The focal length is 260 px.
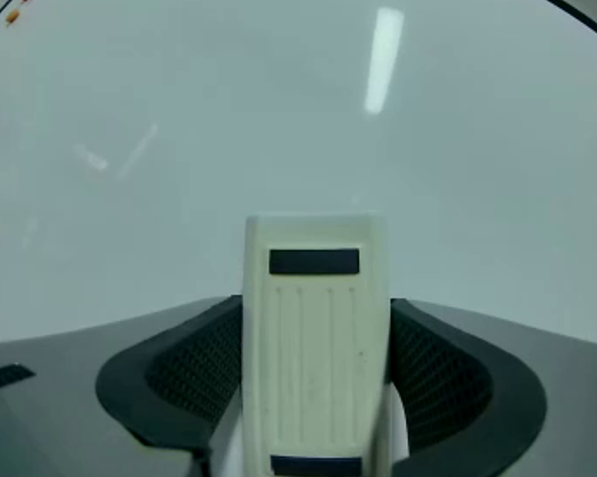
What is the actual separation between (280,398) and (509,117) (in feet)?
0.614

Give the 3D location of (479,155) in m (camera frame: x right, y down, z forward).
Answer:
(0.100, -0.042, 0.120)

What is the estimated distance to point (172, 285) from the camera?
133 millimetres

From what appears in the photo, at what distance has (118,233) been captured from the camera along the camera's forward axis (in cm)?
13.9

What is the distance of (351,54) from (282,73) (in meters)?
0.046

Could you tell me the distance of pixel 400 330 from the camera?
0.088 meters

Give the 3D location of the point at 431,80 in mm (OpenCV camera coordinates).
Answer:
(80, -92, 126)

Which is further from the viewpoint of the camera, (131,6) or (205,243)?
(131,6)

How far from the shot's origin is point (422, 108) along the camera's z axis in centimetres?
12.6

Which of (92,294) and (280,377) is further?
(92,294)

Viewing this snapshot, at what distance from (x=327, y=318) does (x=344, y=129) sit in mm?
95

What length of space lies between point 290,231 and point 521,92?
0.174m

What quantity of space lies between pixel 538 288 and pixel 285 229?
5.34 inches

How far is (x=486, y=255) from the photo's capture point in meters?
0.116

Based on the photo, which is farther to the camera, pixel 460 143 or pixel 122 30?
pixel 122 30

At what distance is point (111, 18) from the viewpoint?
165 millimetres

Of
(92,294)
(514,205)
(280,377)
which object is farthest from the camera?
(92,294)

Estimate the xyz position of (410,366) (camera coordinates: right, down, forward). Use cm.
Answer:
(3.6, 4.4, 8.3)

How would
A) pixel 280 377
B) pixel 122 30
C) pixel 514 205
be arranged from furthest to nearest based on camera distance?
pixel 122 30 > pixel 514 205 > pixel 280 377

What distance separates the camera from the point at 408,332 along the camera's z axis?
84 mm

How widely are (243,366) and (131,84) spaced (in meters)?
0.189

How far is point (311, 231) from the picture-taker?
94mm

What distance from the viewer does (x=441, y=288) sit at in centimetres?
11.8
